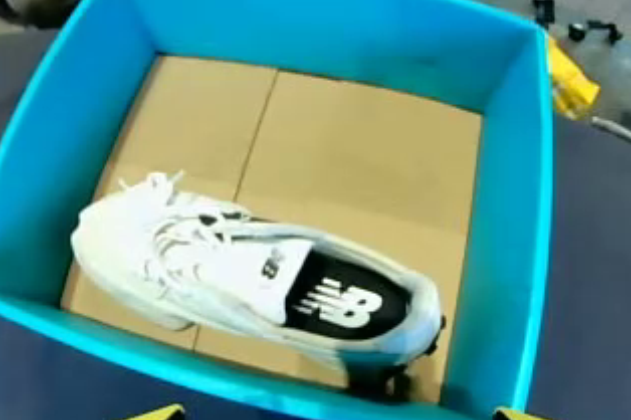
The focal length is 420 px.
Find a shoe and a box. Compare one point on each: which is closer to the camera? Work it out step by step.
Shoe: pixel (183, 258), depth ≈ 25.9 cm
Box: pixel (340, 27), depth ≈ 32.2 cm
Compare the depths: 25.9 < 32.2
Closer to the camera: shoe
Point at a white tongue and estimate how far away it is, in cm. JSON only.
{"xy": [256, 270], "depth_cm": 24.3}
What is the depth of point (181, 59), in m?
0.392
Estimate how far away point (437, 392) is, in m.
0.339
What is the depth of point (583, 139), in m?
0.408
